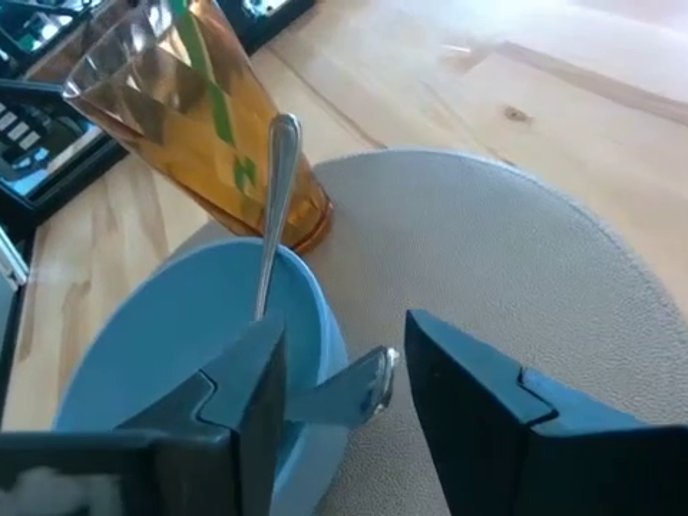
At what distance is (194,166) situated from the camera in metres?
0.242

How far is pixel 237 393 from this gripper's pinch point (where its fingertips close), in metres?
0.047

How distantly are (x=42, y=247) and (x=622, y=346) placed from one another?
58.3cm

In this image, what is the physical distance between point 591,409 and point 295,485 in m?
0.118

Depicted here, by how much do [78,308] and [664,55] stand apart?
18.52 inches

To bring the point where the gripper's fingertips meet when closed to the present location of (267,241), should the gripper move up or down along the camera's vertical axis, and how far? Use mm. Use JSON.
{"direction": "up", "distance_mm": 26}

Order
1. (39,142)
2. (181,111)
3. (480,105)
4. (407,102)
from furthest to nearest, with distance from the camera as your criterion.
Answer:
(39,142) > (407,102) > (480,105) > (181,111)

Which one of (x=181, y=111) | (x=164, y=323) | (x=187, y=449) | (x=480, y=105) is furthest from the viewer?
(x=480, y=105)

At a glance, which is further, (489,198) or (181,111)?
(489,198)

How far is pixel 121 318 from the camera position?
24.4 centimetres

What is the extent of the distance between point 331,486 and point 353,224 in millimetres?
158

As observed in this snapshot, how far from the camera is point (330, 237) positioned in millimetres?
309

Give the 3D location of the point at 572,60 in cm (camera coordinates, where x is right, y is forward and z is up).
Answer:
(14.2, 29.9, 12.3)

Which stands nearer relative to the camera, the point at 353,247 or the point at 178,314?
the point at 178,314

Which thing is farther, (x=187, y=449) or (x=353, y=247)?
(x=353, y=247)

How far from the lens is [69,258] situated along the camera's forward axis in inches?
18.97

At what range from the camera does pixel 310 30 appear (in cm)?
52.1

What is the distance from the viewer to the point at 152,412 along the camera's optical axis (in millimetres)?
61

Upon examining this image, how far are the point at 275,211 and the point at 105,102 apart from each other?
9.3 centimetres

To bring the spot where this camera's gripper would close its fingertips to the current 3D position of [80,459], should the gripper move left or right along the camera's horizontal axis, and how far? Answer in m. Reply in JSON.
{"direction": "left", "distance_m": 0.022}

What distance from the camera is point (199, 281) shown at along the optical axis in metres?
0.249

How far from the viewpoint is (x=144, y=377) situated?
9.72 inches

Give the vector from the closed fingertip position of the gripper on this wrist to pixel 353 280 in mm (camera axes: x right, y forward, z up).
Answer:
(2, 169, 5)

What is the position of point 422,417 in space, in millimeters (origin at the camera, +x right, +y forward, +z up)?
(16, 97, -33)

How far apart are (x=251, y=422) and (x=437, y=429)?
4.0cm

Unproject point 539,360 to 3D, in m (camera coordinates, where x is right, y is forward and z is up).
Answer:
(0.082, 0.204, -0.043)

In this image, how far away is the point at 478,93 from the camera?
0.324m
